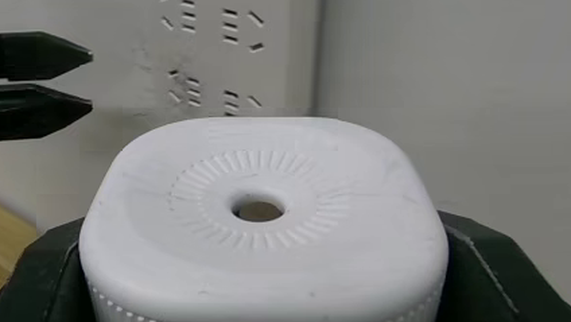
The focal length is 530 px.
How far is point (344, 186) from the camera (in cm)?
9.0
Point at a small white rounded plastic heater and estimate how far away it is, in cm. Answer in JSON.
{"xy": [264, 256], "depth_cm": 7.3}
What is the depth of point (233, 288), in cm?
6.7
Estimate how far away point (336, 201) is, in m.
0.087
